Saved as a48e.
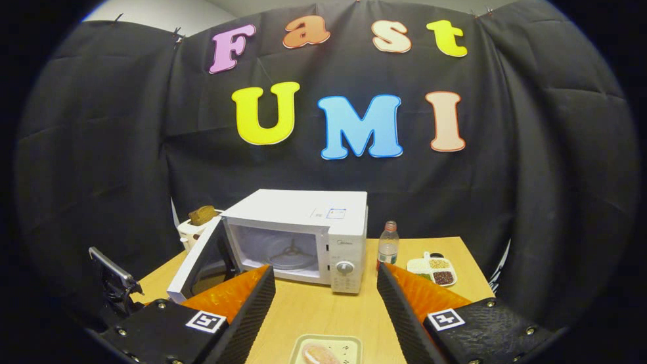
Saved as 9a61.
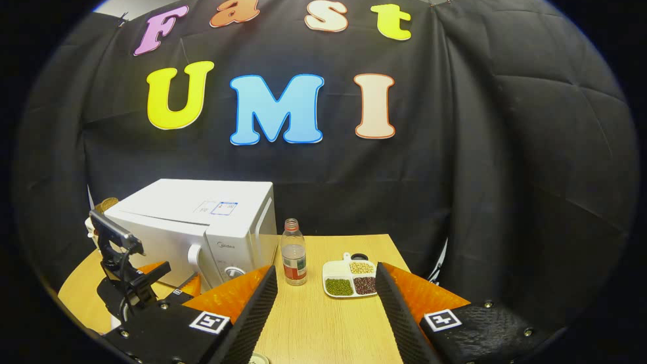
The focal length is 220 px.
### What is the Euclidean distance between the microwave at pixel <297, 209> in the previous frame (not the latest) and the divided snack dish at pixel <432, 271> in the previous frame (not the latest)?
about 0.484 metres

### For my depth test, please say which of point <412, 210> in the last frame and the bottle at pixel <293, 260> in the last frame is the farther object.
point <412, 210> in the last frame

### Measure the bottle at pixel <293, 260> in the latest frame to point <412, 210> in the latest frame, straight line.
about 0.614 metres

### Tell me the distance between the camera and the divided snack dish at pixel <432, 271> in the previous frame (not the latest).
about 0.556 metres

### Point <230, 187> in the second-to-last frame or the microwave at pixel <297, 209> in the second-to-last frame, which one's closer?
the microwave at pixel <297, 209> in the second-to-last frame

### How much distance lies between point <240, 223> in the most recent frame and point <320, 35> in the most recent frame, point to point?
about 0.836 metres

